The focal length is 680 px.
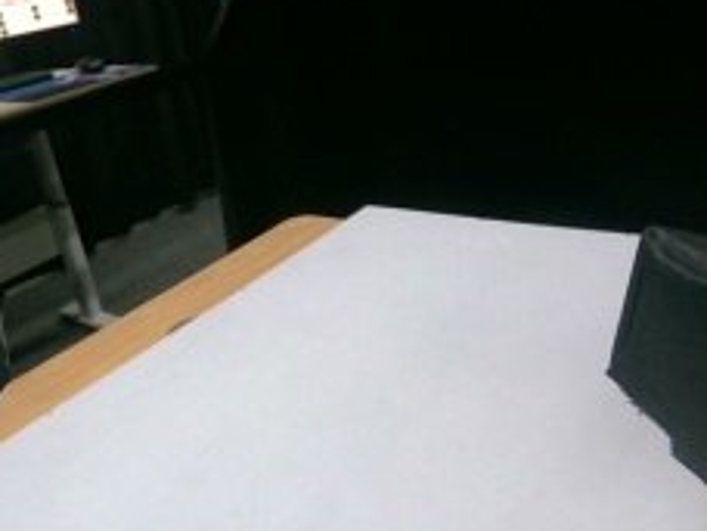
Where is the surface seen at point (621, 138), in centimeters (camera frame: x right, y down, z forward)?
(41.3, -19.8, 112.2)

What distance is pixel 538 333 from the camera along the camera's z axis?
1.543 ft

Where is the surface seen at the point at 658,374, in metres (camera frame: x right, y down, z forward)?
(0.038, 0.014, 0.091)

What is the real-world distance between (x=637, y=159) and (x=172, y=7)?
78.18 inches

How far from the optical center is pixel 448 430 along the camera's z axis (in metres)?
0.387

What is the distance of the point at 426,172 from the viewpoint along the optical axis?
4.713ft

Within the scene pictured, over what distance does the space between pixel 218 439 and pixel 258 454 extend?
3.0 centimetres

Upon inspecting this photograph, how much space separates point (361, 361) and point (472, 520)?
152 mm

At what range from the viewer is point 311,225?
29.42 inches

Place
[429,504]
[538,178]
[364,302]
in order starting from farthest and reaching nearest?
[538,178]
[364,302]
[429,504]

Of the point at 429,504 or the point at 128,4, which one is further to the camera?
the point at 128,4

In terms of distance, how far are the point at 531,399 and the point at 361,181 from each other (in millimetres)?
1221

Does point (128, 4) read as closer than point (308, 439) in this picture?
No

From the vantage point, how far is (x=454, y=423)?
39.2 cm

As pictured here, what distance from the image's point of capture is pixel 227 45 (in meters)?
1.495

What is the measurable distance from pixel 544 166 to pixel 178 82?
76.7 cm

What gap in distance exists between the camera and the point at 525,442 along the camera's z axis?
0.373 meters

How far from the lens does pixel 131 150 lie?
2490mm

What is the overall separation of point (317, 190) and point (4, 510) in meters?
1.397

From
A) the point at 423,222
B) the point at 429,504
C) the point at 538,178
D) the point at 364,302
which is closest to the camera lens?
the point at 429,504

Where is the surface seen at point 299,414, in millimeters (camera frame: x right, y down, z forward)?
(-34, 91, 412)

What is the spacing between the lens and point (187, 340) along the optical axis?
506mm

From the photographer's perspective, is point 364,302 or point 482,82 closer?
point 364,302
